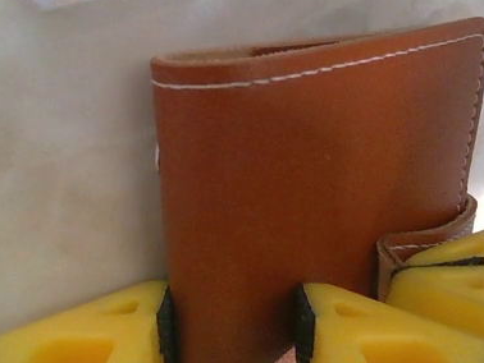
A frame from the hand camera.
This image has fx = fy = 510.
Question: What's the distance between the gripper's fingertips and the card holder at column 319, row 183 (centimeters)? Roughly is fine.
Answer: 3 centimeters.

